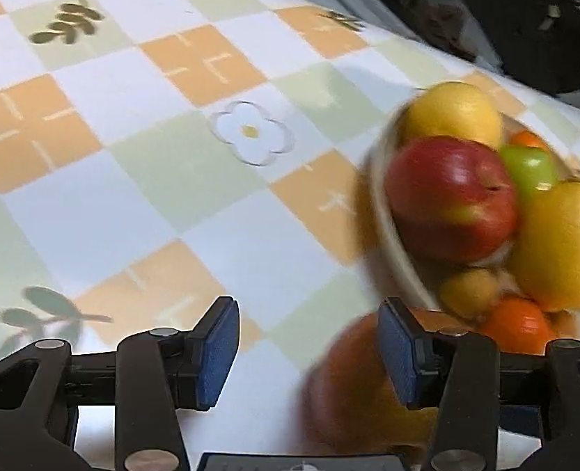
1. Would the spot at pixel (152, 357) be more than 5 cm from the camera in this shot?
yes
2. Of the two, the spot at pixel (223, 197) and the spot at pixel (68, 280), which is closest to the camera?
the spot at pixel (68, 280)
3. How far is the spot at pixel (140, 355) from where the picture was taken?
9.4 cm
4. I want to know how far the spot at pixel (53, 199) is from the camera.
19.9 cm
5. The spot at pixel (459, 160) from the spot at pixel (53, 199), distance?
17.3 cm
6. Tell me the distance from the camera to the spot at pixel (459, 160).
21.5 cm
